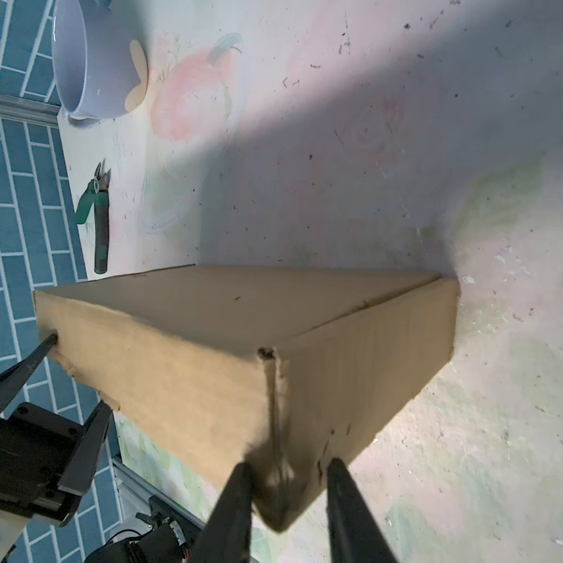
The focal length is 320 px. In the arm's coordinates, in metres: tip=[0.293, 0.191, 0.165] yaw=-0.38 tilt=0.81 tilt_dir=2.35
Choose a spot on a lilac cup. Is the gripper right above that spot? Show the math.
Lilac cup: pixel (95, 58)
Where the gripper would land: (407, 379)
Error right in the picture ≈ -0.343 m
Error up in the picture ≈ 0.241 m
Picture right, in the arm's axes = (cos(yaw), sin(yaw)) = (cos(-0.38), sin(-0.38)) = (0.929, -0.371)
Picture up, in the arm's axes = (-sin(yaw), cos(yaw)) = (0.371, 0.929)
Move = error right × picture right + error up × picture up = -0.343 × (0.929, -0.371) + 0.241 × (0.371, 0.929) = (-0.229, 0.351) m
New position = tip + move = (0.293, 0.191) + (-0.229, 0.351) = (0.064, 0.542) m
Distance to move = √((-0.229)² + 0.351²) = 0.419 m
Lined up (within 0.02 m)? 0.419 ≥ 0.02, so no
